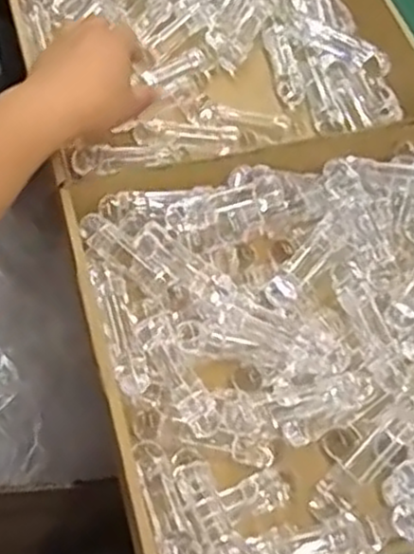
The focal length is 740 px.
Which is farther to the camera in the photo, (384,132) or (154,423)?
(384,132)

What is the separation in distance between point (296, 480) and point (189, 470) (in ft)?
0.221

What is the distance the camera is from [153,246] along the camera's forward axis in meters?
0.509

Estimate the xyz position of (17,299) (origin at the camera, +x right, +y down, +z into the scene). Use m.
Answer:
(-0.214, 0.025, 0.814)

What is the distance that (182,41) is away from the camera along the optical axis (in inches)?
24.95

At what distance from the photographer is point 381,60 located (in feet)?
2.007

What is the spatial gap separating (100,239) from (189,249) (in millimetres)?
62

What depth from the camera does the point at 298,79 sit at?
62.6 cm

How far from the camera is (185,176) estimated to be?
52.9 cm

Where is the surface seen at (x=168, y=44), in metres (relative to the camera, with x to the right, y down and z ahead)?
(-0.034, -0.199, 0.630)

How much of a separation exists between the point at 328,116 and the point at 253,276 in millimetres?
158

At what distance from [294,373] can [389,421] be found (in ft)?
0.211

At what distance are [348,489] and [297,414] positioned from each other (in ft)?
0.173

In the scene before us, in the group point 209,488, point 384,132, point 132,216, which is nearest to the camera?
point 209,488

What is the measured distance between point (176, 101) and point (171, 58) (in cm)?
4.7

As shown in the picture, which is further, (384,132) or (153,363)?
(384,132)

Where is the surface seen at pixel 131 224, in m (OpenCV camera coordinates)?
(-0.053, -0.036, 0.509)

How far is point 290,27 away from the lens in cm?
64.8

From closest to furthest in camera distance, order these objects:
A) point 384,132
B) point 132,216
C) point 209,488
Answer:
point 209,488 → point 132,216 → point 384,132

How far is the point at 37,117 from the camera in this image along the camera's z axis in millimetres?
460

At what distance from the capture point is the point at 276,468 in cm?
46.6

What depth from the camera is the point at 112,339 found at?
47.2cm
